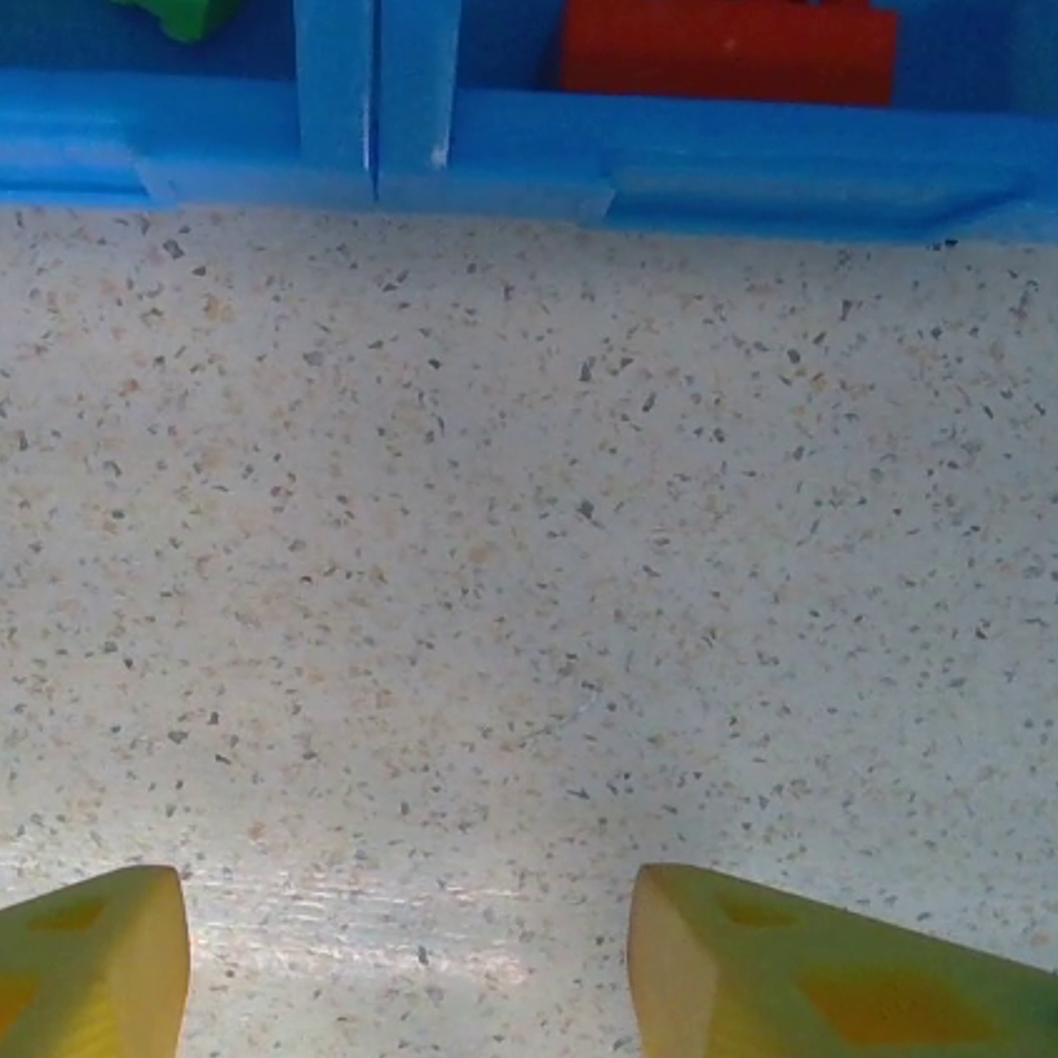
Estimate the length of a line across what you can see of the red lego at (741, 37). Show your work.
True span ≈ 6.3 cm
Edges: (563, 29), (896, 45)
Span in pixels = sqrt((896 - 563)^2 + (45 - 29)^2) = 333 px
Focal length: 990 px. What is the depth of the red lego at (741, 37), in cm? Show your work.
Distance = focal length * true span / span in pixels = 990 * 6.3 / 333 = 18.7 cm
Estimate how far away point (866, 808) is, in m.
0.236
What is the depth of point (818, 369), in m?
0.225
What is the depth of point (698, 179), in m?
0.173
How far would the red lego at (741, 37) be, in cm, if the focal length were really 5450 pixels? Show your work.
Distance = focal length * true span / span in pixels = 5450 * 6.3 / 333 = 103.1 cm
